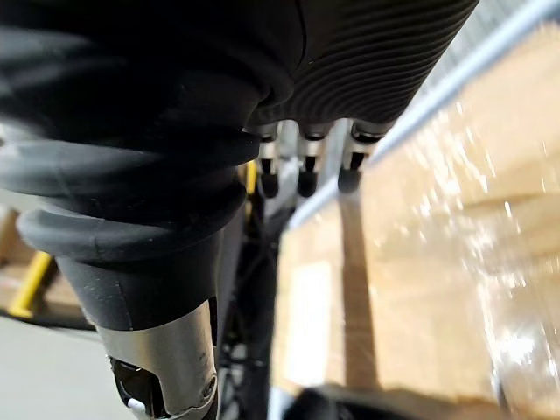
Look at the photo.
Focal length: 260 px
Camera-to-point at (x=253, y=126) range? The camera is separated from the point at (x=253, y=126) by 10.8 cm.
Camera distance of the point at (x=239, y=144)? Measured from the camera, the point at (x=239, y=144) is 6.1 cm away.
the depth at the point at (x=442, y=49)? In camera coordinates, the point at (x=442, y=49) has a depth of 7.1 cm.
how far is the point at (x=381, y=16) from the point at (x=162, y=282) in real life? The distance of the point at (x=162, y=282) from the point at (x=381, y=16) is about 7.8 cm.
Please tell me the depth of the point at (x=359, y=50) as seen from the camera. The camera is separated from the point at (x=359, y=50) by 6.1 cm.
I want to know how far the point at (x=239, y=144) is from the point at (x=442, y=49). As the crow flies, the point at (x=239, y=144) to the point at (x=442, y=49) is 6.2 cm.
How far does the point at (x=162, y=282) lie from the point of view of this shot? The point at (x=162, y=282) lies at roughly 6.9 cm from the camera.
